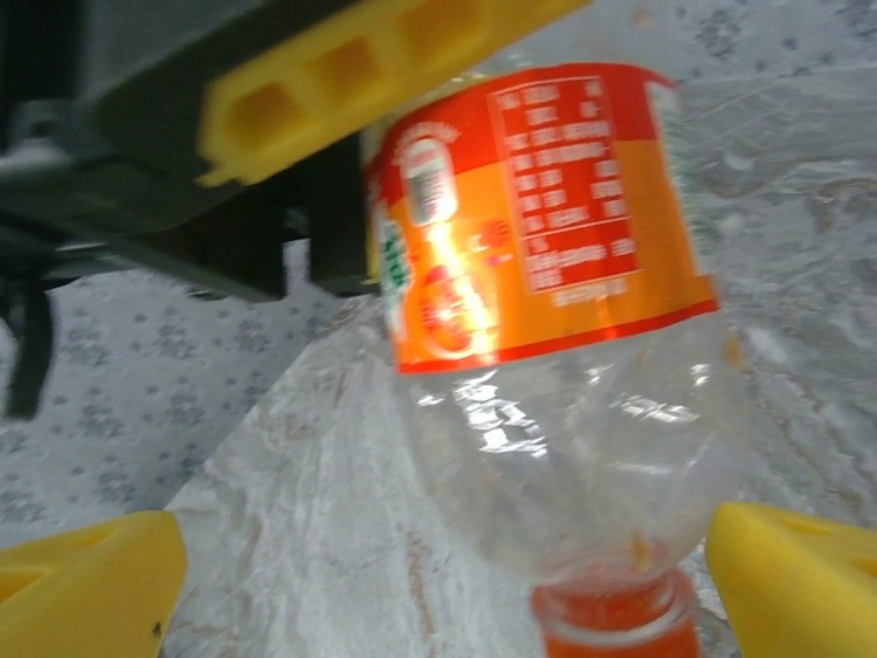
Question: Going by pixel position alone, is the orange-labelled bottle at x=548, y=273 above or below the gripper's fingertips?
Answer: above

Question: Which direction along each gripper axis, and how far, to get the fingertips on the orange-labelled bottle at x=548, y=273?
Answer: right: 1.5 centimetres, up: 4.6 centimetres, forward: 0.5 centimetres

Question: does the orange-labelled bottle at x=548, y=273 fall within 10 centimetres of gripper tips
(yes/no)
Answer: yes

